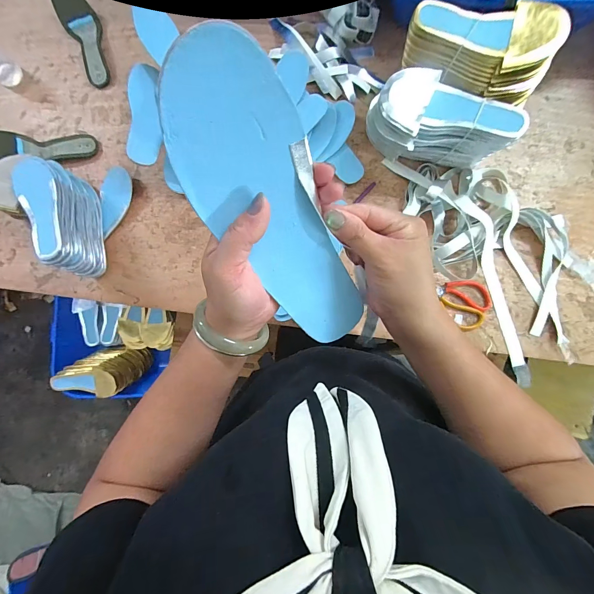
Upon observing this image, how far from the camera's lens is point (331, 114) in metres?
0.72

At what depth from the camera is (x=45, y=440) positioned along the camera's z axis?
4.769ft

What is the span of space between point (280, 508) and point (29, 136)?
3.384 ft

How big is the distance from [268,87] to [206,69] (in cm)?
3.6

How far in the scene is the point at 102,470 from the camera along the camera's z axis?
0.29 meters

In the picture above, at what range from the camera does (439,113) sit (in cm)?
58.5

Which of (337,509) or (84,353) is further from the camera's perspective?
(84,353)

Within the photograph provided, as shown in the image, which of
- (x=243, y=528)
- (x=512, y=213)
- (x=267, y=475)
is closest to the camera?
(x=243, y=528)

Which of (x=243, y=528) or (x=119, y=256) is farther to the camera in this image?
(x=119, y=256)

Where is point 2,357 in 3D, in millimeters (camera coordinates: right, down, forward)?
(-1385, 283, 1486)

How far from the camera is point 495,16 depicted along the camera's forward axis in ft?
1.91

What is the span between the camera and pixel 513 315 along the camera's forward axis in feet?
2.26

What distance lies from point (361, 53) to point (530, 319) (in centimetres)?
75.1

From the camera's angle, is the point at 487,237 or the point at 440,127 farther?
the point at 487,237

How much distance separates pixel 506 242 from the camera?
0.70 metres

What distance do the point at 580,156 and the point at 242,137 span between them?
896 mm

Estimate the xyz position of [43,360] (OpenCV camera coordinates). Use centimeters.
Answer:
(-118.7, 29.8, 147.7)

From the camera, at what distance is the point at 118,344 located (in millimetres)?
1327

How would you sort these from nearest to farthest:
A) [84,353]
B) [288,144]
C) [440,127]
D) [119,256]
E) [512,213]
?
[288,144] < [440,127] < [512,213] < [119,256] < [84,353]

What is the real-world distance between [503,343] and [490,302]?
0.300ft

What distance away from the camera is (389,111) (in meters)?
0.60

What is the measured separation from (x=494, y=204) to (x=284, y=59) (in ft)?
1.90

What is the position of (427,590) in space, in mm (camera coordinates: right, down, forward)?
(58, 130, 140)
